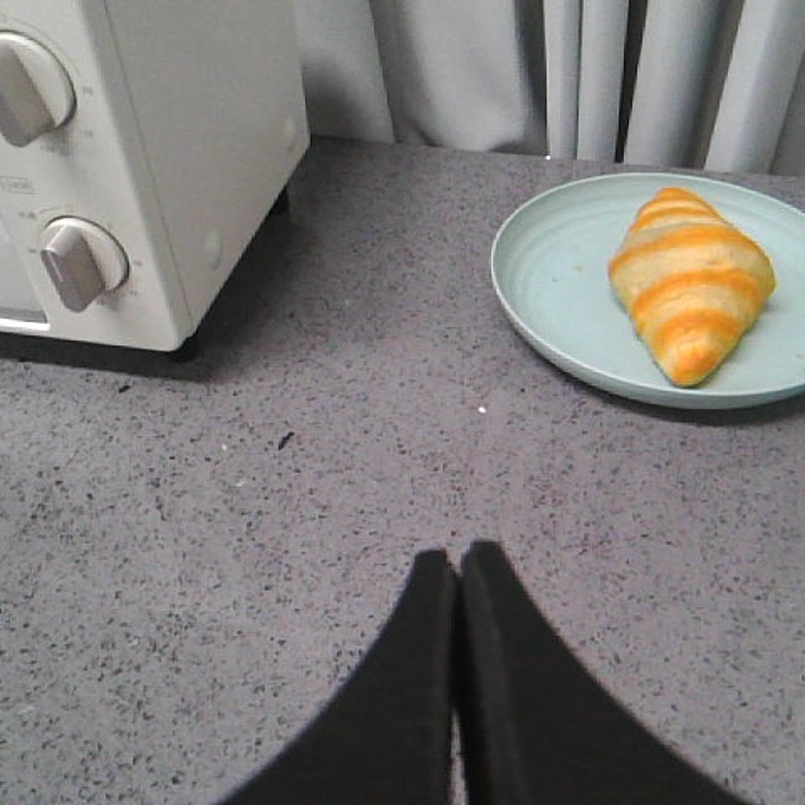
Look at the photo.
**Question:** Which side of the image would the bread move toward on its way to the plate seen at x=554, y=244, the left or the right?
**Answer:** Left

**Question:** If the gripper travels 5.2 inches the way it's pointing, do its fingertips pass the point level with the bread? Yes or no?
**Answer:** No

